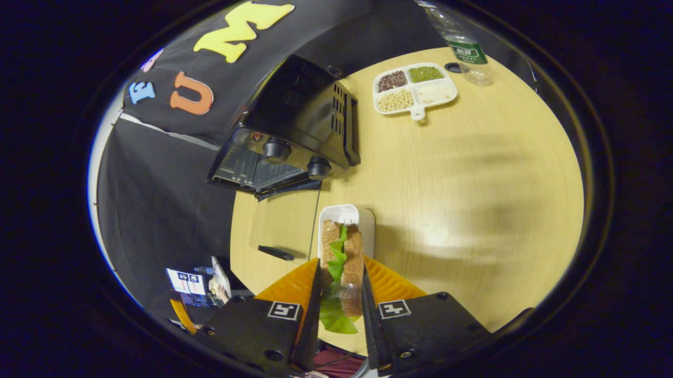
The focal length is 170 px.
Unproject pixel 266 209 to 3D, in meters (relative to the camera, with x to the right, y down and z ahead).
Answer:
(-0.219, 0.062, 0.485)

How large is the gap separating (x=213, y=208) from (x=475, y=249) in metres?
1.407

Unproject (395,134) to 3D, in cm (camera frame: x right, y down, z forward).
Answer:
(9.0, -10.2, 24.0)

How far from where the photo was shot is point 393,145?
23.9 centimetres

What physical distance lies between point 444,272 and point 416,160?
0.548ft

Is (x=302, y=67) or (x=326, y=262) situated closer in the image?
(x=326, y=262)

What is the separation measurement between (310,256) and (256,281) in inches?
13.13

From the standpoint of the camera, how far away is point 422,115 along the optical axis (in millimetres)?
195

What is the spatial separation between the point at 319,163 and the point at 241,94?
0.654 metres

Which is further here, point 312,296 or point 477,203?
point 477,203

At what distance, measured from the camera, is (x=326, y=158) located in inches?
8.81

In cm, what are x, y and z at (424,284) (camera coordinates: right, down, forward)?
(10.3, 12.6, 15.4)

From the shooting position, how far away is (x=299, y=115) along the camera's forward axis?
19.4 centimetres

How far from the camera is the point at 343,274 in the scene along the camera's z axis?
0.108m

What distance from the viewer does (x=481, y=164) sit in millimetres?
145

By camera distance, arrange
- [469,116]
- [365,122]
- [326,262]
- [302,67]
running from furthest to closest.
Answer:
1. [365,122]
2. [302,67]
3. [469,116]
4. [326,262]

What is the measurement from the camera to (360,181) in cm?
26.7

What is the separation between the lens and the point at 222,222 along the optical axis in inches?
41.40

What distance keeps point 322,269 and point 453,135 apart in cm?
23.3

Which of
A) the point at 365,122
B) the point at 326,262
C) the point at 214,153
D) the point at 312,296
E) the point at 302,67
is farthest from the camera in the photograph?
the point at 214,153

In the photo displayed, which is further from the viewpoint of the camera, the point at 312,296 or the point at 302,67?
the point at 302,67

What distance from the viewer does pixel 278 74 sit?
0.175 m

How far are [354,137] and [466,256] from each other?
281 millimetres
